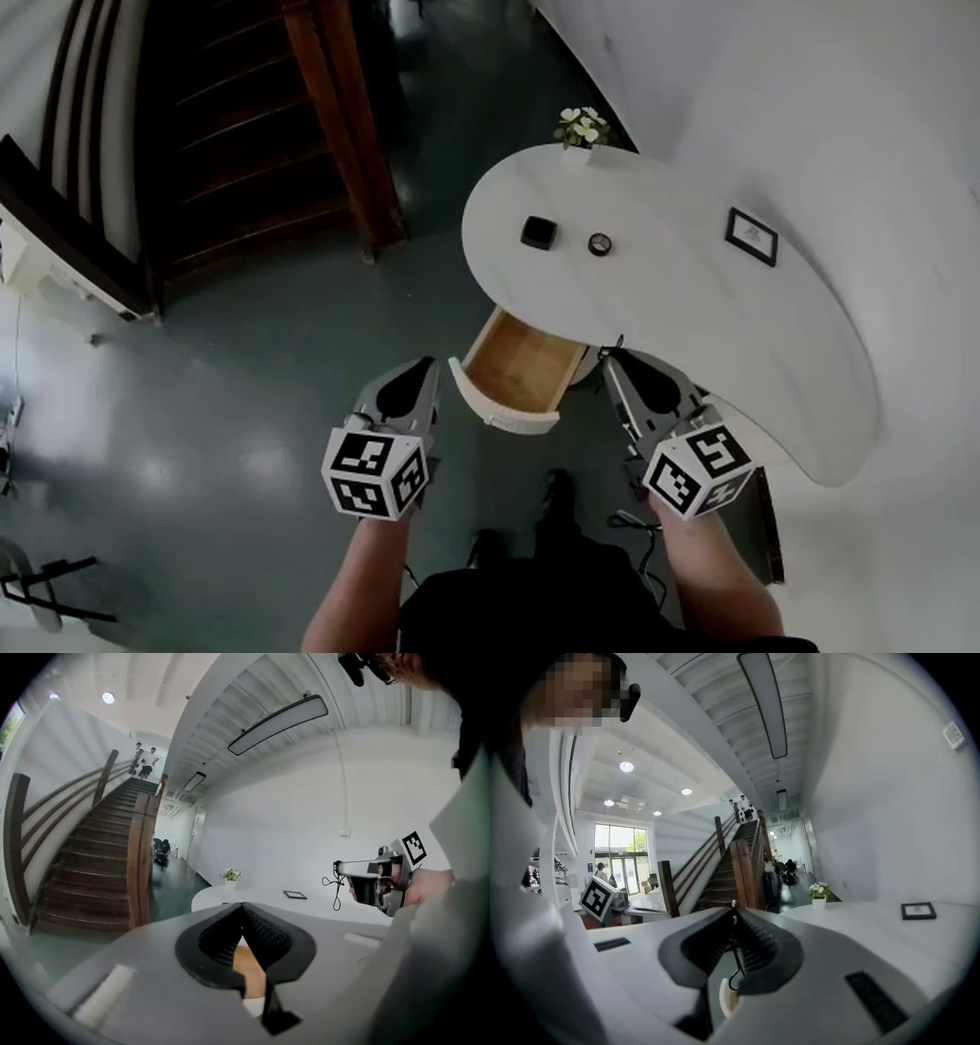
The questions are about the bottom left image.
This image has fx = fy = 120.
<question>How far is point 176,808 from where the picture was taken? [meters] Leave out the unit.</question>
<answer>4.378</answer>
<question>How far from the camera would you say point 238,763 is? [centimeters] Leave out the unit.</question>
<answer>197.0</answer>
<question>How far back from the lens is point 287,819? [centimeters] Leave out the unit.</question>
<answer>124.7</answer>
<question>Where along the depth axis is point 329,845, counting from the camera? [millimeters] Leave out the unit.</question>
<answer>893</answer>
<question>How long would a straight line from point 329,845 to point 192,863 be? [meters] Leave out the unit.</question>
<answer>3.499</answer>
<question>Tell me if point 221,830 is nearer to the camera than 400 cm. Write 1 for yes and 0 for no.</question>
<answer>1</answer>
